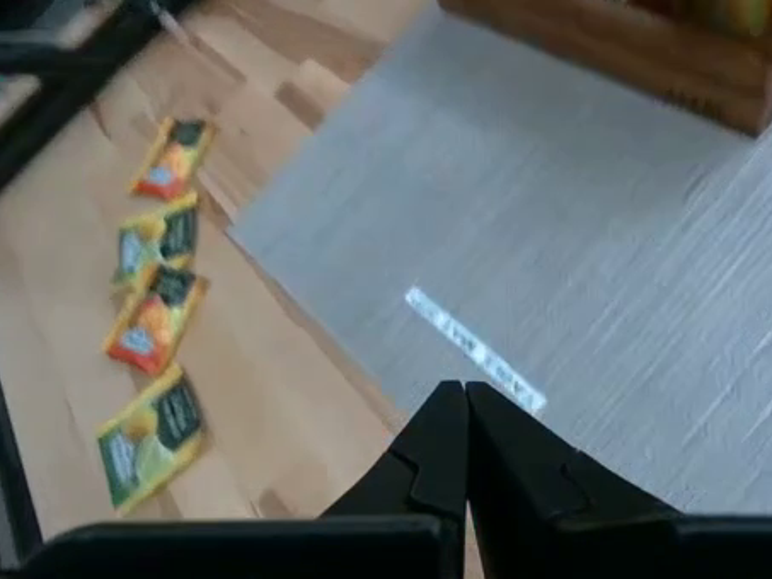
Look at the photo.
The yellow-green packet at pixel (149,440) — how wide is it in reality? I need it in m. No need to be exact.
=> Approximately 0.08 meters
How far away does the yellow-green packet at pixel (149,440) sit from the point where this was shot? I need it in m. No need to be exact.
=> Approximately 0.35 meters
